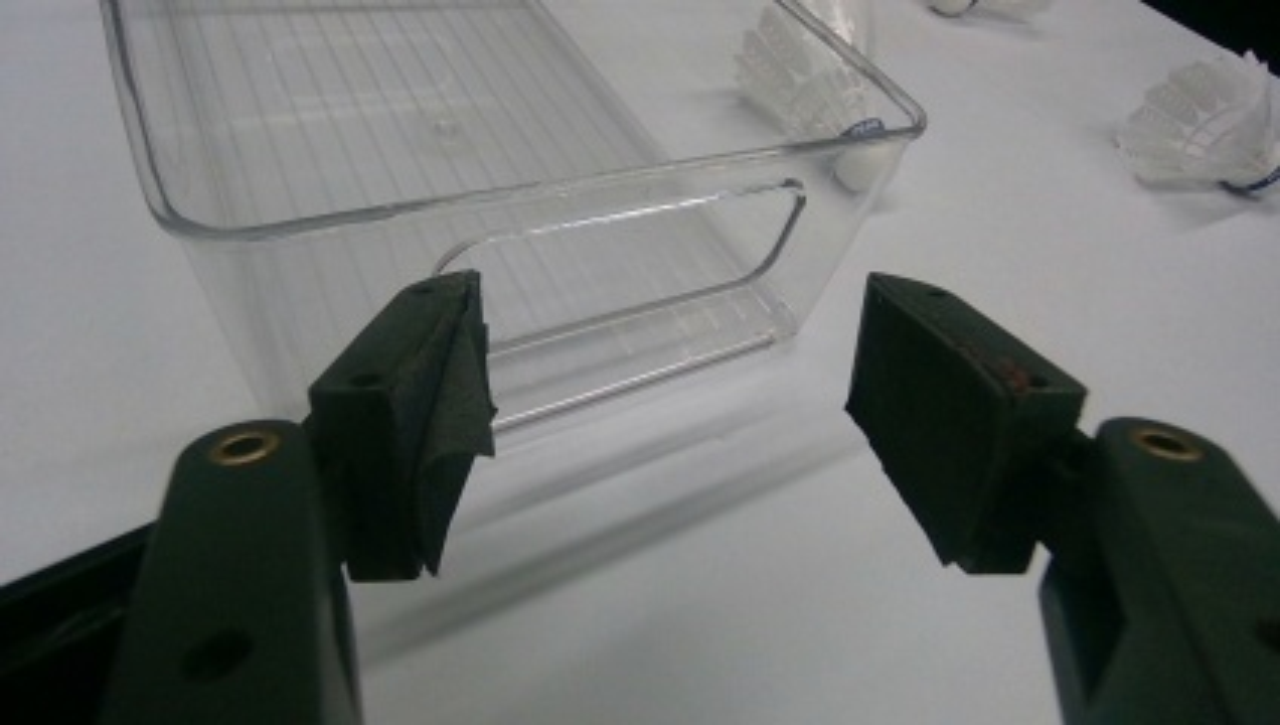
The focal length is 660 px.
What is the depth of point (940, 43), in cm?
39.7
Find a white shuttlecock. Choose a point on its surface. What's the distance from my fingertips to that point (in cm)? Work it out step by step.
Where the fingertips would meet: at (669, 335), depth ≈ 10.8 cm
White shuttlecock: at (1196, 137), depth ≈ 34.6 cm
Forward = object depth - fingertip depth = 34.6 - 10.8 = 23.8 cm
Right of the fingertips ≈ 29.1 cm
Down from the fingertips ≈ -11.6 cm
Distance = sqrt(forward^2 + right^2 + down^2) = sqrt(23.8^2 + 29.1^2 + (-11.6)^2) = 39.3 cm
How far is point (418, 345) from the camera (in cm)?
8.3
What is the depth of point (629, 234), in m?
0.231
